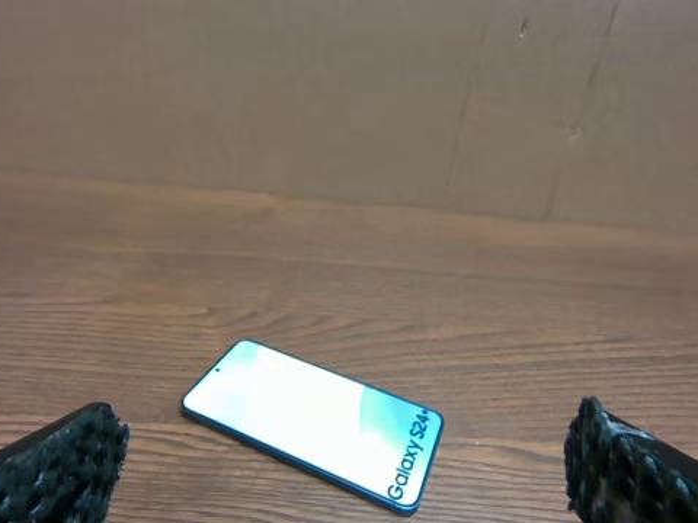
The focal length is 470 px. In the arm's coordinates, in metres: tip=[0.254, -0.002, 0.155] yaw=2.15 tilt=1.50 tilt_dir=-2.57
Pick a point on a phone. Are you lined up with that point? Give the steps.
Phone: pixel (338, 465)
Where the gripper would land, going straight down: below the picture
Gap right in the picture ≈ 0.014 m
Gap up in the picture ≈ 0.111 m
Picture right, in the arm's axes = (cos(yaw), sin(yaw)) = (cos(2.15), sin(2.15)) = (-0.547, 0.837)
Picture up, in the arm's axes = (-sin(yaw), cos(yaw)) = (-0.837, -0.547)
Move = gap right × picture right + gap up × picture up = 0.014 × (-0.547, 0.837) + 0.111 × (-0.837, -0.547) = (-0.101, -0.049) m
Goal = tip + move = (0.254, -0.002) + (-0.101, -0.049) = (0.153, -0.051) m
Length of the move = √((-0.101)² + (-0.049)²) = 0.112 m
Lined up (within 0.02 m)? 0.112 ≥ 0.02, so no
